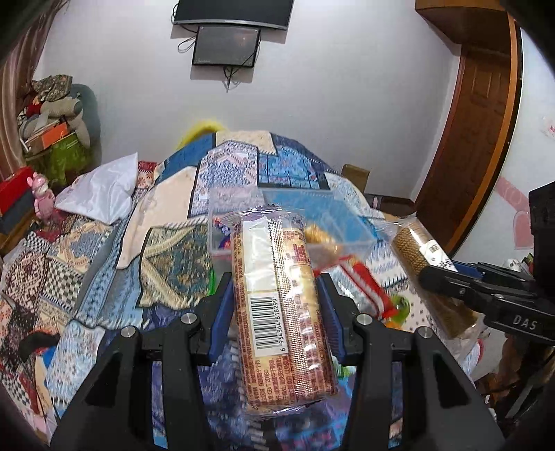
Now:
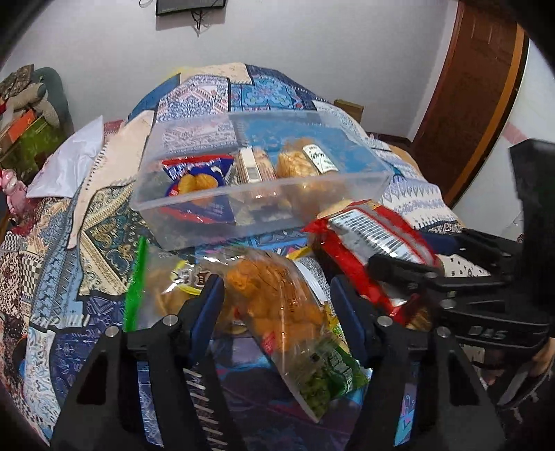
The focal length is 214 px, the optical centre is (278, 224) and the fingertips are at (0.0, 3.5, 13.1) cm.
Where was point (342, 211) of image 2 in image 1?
[331, 265]
